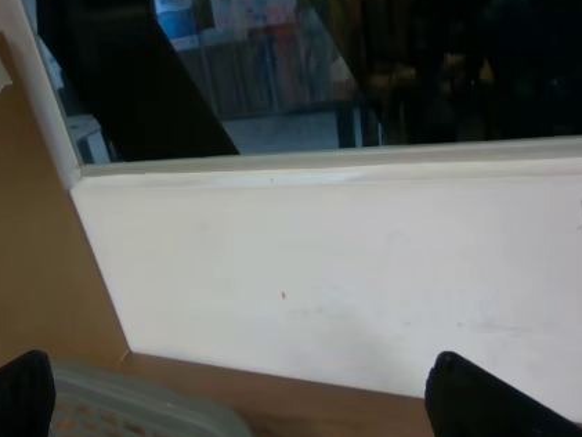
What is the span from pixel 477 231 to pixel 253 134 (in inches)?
12.16

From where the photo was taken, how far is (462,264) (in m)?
0.582

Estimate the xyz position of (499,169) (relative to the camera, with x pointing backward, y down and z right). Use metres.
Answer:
(-0.523, -0.054, 0.227)

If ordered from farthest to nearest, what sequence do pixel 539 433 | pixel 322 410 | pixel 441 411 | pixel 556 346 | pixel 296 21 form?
pixel 322 410, pixel 556 346, pixel 296 21, pixel 441 411, pixel 539 433

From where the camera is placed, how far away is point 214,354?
79.4 centimetres

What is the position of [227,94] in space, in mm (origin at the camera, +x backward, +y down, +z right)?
(-608, -169, -88)

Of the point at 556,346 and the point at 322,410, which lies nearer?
the point at 556,346

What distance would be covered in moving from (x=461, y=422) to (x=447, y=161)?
1.617 feet

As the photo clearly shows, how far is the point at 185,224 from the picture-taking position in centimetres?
67.9

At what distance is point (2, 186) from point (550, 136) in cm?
69.8

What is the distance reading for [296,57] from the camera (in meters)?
0.559

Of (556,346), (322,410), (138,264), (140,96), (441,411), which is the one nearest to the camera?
(441,411)

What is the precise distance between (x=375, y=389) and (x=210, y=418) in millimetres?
421

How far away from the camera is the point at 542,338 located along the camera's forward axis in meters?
0.597

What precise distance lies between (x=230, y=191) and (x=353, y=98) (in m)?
0.205

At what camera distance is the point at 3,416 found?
0.072 m

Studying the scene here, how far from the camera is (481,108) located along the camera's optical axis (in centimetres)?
53.4

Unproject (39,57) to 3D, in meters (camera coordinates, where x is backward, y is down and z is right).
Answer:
(-0.650, -0.250, -0.390)

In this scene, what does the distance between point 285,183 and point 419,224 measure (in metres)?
0.175

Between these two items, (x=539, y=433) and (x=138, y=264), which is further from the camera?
(x=138, y=264)

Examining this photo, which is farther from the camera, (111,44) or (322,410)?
(322,410)

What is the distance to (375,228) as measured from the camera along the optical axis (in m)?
0.593

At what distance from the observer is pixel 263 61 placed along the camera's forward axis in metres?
0.573
